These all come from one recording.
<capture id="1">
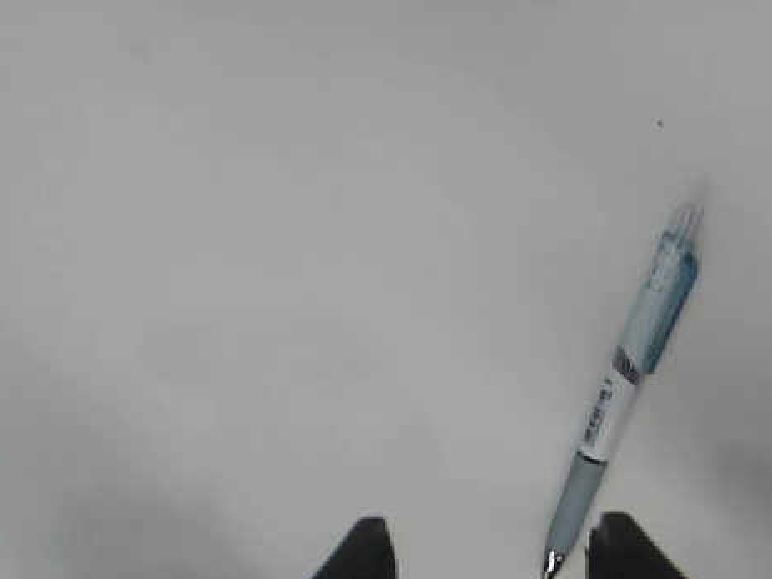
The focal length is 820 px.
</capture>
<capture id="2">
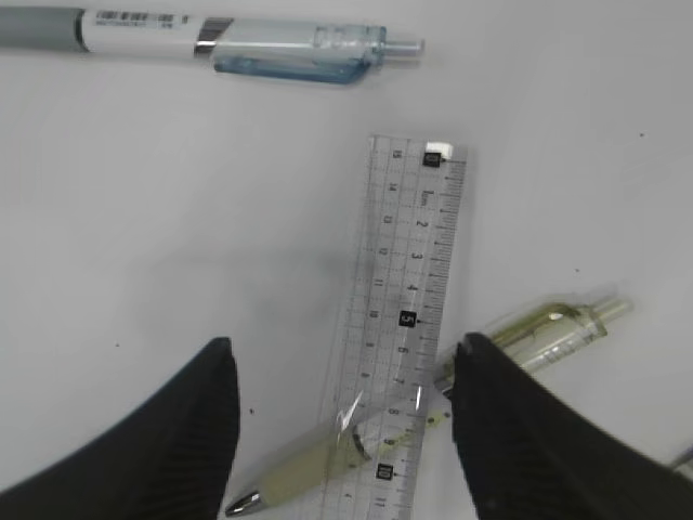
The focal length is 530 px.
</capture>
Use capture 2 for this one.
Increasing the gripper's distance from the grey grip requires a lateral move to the right.
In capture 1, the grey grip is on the right.
